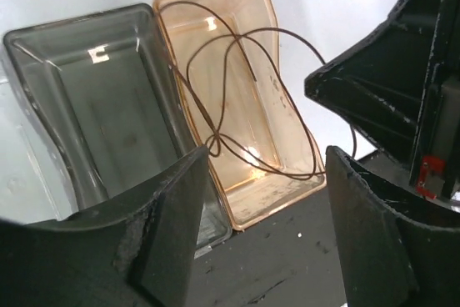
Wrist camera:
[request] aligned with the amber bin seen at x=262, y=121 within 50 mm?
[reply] no
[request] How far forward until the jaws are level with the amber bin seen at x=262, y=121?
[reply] ~103 mm
